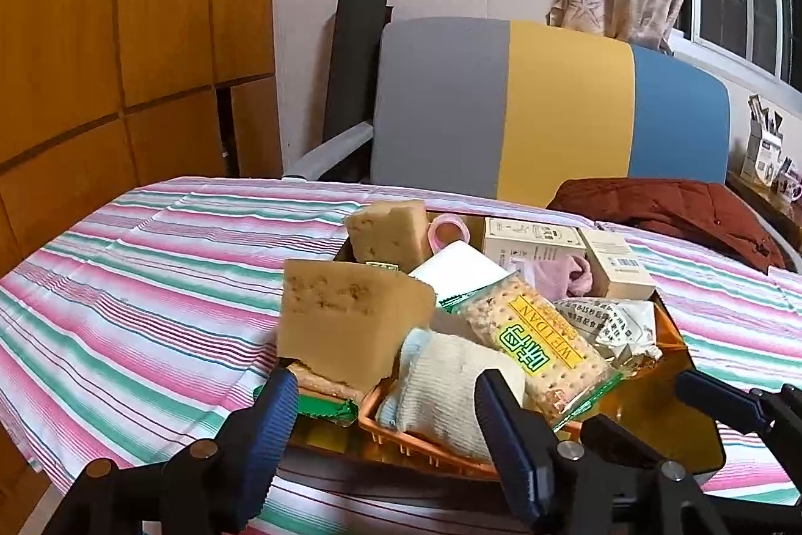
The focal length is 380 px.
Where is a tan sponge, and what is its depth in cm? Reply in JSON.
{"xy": [347, 315], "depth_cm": 19.4}
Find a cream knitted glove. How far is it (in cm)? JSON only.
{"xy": [435, 409], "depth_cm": 17.4}
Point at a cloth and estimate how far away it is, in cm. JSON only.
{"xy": [703, 213], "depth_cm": 46.0}
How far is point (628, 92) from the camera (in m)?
0.799
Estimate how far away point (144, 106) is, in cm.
74.8
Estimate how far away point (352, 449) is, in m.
0.207
